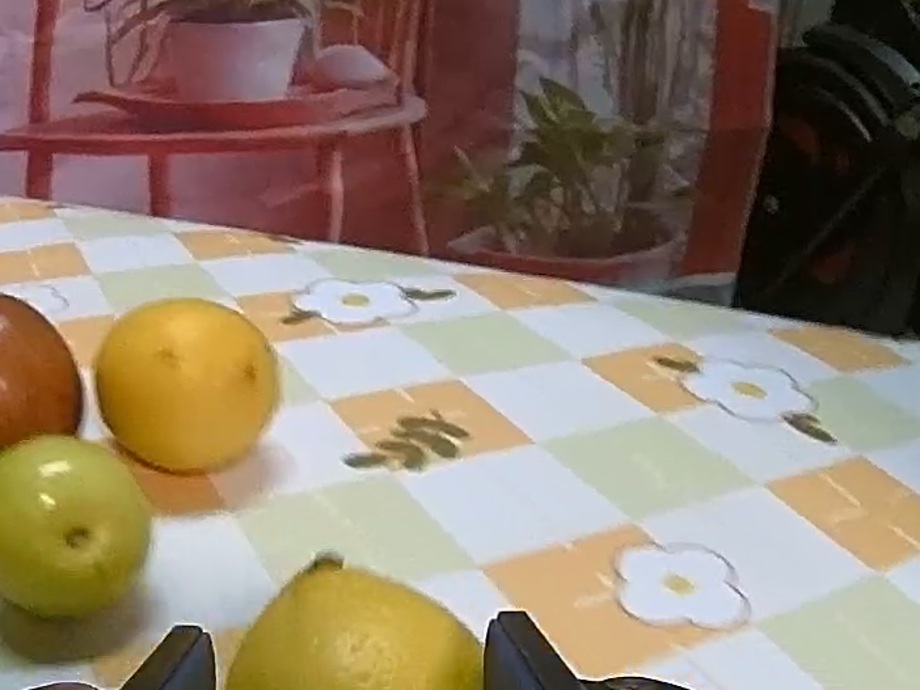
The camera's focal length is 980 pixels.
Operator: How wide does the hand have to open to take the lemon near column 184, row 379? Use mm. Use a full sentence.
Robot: Width-wise, the lemon near column 184, row 379 comes in at 57 mm.
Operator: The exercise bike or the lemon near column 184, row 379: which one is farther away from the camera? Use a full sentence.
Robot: Between the exercise bike and the lemon near column 184, row 379, the object deeper in the scene is the exercise bike.
